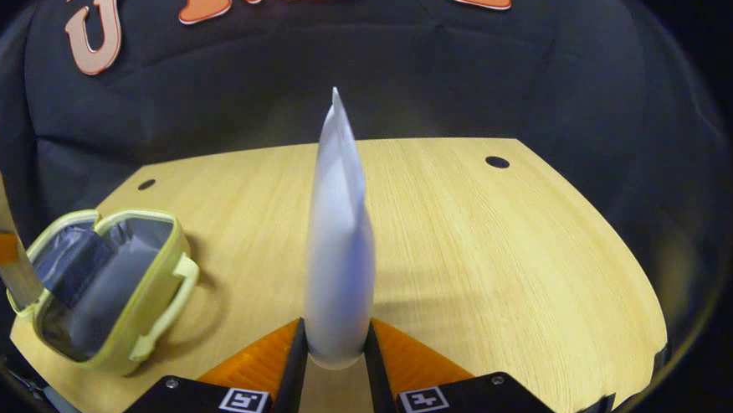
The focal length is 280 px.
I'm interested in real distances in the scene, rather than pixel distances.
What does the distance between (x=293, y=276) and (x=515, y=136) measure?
65.0 cm

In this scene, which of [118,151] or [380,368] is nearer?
[380,368]

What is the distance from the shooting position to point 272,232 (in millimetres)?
387

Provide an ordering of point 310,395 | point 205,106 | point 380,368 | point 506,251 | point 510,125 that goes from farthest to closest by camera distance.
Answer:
point 510,125, point 205,106, point 506,251, point 310,395, point 380,368

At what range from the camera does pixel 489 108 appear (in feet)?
1.816

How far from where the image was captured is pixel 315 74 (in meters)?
0.481

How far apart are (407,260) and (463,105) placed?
17.15 inches

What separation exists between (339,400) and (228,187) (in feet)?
1.586

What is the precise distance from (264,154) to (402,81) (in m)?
0.373

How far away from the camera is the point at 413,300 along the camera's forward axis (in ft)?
0.936

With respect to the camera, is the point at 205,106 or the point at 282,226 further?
the point at 205,106

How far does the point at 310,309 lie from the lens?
109 millimetres

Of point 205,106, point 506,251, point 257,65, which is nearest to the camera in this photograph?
point 506,251

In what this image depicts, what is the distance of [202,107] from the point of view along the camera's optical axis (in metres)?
0.497

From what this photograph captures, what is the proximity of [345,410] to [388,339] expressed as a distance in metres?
0.151

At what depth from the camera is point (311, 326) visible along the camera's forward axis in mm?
112

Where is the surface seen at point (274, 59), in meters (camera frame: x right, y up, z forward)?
(-0.175, 0.338, 0.444)

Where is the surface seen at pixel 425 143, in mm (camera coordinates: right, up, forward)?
(140, 163, 598)

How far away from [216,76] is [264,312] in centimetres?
53.2

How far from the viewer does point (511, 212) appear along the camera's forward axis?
0.396m

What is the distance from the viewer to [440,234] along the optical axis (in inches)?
14.46

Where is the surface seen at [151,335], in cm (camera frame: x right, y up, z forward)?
(-23.7, -17.1, 19.8)

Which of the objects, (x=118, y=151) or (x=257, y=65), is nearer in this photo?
(x=257, y=65)
